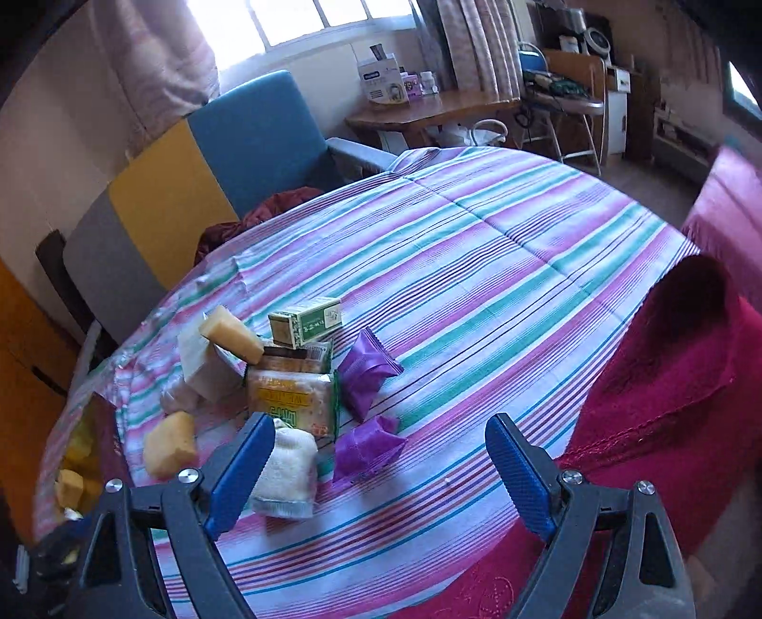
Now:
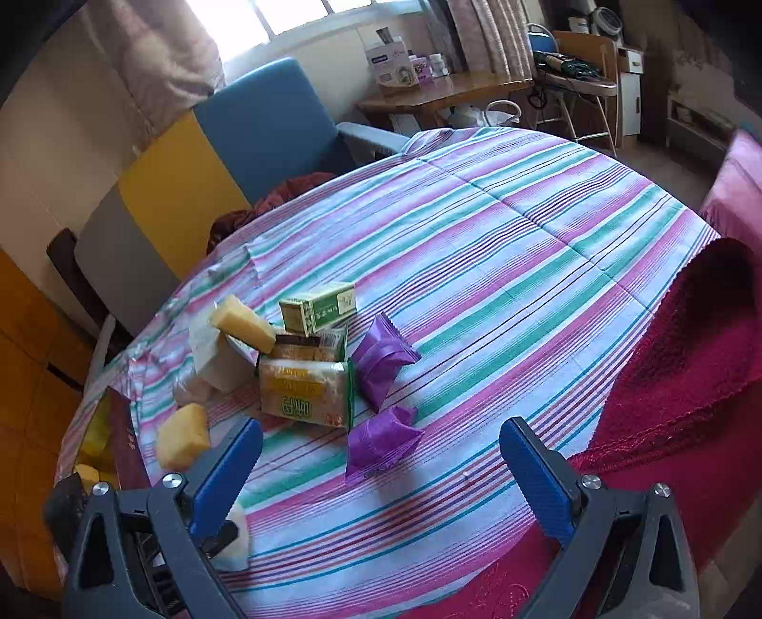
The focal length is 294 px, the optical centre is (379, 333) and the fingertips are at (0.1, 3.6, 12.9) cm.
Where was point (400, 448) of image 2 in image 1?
[385, 455]
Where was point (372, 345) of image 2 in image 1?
[357, 359]
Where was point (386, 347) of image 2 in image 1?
[370, 360]
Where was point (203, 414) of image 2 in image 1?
[190, 422]
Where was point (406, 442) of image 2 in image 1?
[391, 449]
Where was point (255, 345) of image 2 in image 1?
[243, 356]
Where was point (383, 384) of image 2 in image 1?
[367, 396]
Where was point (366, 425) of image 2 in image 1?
[352, 433]
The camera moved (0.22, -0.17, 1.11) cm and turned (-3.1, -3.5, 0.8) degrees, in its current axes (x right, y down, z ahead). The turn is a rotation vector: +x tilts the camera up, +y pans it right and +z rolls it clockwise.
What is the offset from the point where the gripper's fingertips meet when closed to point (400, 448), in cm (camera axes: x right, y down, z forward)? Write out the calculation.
In image 1: (385, 455)
Lens distortion: too large to triangulate
Depth by eye ≈ 16.9 cm
Right of the camera ≈ 1.3 cm
Down from the camera ≈ 7.0 cm
Offset = (right, down, depth) - fingertips = (1.3, 7.0, 16.9) - (0.1, 3.6, 12.9) = (1.2, 3.4, 4.0) cm
If I closed now, would that point be between the fingertips? no
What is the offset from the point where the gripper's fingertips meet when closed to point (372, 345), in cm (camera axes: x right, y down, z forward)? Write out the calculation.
In image 1: (357, 359)
Lens distortion: small
With the camera's turn undone = (357, 359) rotated by (3.1, 3.5, -0.8) degrees = (375, 343)
Parallax in x = 375 - 372 = 3 px, too small to triangulate
Depth by eye ≈ 22.2 cm
Right of the camera = (x - centre x) × depth / focal length = (372 - 379) × 22.2 / 294 = -0.5 cm
Down from the camera = (y - centre y) × depth / focal length = (345 - 333) × 22.2 / 294 = 0.9 cm
Offset = (right, down, depth) - fingertips = (-0.5, 0.9, 22.2) - (0.1, 3.6, 12.9) = (-0.6, -2.7, 9.3) cm
If I closed now, would that point be between the fingertips? no
